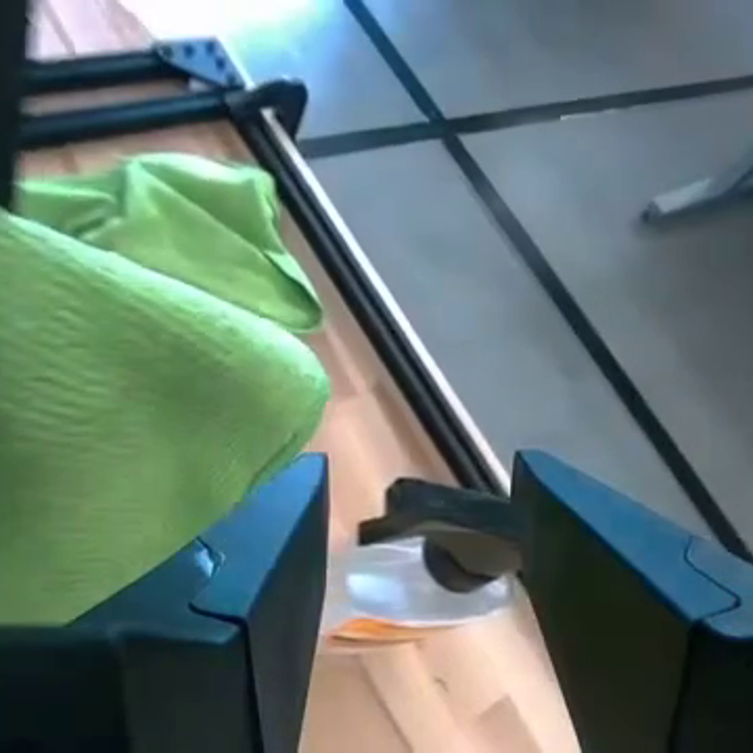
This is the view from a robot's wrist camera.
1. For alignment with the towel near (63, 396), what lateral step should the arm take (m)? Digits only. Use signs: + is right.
-0.057
